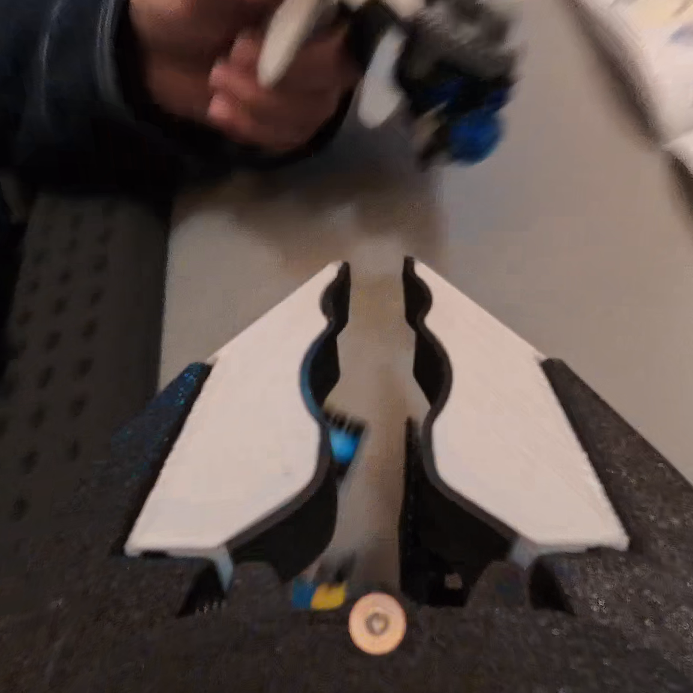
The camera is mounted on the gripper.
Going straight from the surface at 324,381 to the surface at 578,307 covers 12 cm.
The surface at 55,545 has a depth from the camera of 7 cm.
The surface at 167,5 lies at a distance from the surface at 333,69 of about 8 cm.
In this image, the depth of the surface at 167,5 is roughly 20 cm.
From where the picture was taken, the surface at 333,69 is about 19 cm away.
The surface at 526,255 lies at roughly 20 cm from the camera.
